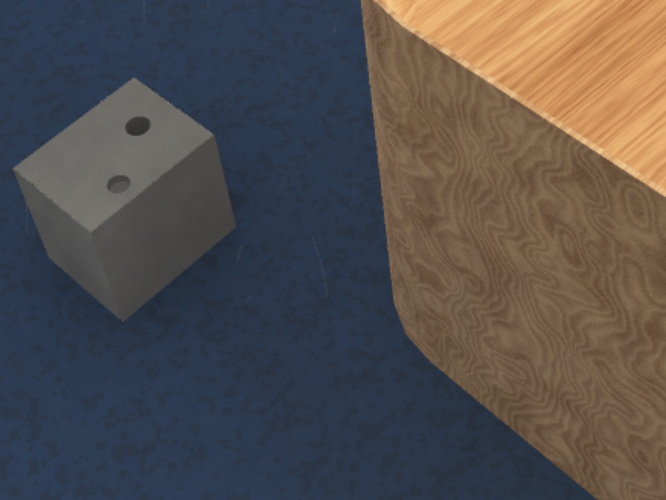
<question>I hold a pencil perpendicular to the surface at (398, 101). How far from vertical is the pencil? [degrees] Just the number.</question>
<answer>90</answer>
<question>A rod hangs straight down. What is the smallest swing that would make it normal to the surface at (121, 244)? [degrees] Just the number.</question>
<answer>90</answer>
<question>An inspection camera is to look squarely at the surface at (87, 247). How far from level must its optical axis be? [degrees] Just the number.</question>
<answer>0</answer>
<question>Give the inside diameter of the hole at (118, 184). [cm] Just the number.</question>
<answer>1</answer>
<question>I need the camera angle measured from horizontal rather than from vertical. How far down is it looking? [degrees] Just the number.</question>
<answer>53</answer>
